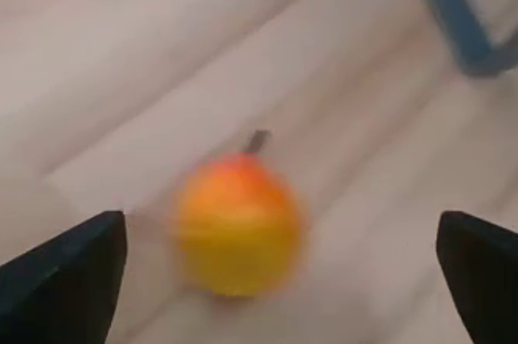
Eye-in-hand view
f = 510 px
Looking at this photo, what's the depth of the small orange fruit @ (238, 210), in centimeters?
11.7
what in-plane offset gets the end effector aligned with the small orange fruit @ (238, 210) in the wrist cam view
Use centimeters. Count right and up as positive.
(-1.1, 0.2)
